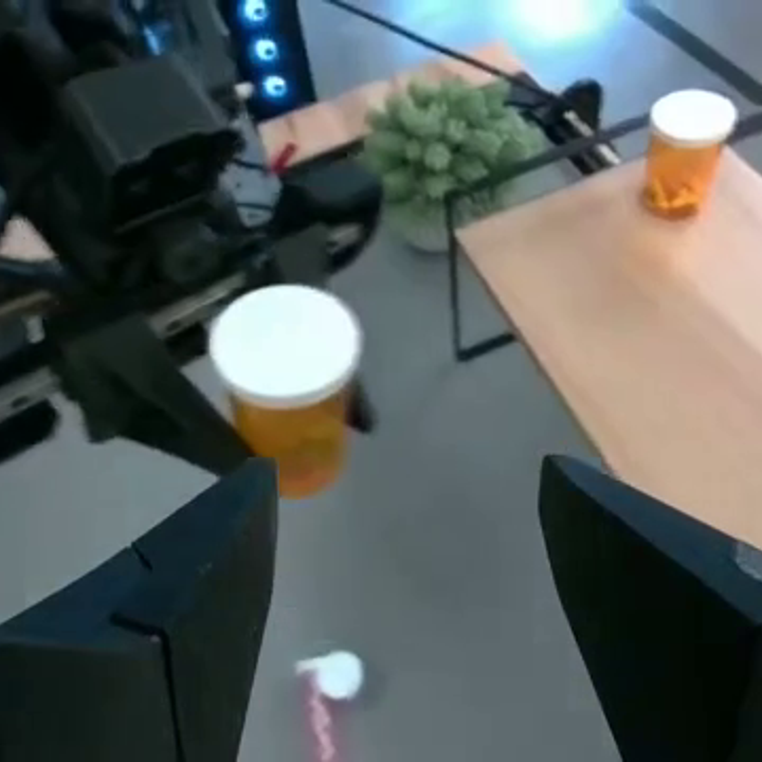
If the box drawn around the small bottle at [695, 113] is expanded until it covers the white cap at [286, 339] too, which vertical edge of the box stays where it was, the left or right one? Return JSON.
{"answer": "right"}
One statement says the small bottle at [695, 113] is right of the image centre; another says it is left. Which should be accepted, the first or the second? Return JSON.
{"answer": "the first"}
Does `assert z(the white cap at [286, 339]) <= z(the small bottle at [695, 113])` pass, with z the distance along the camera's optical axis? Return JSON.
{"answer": "yes"}
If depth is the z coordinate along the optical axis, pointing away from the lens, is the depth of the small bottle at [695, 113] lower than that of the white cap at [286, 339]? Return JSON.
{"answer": "no"}
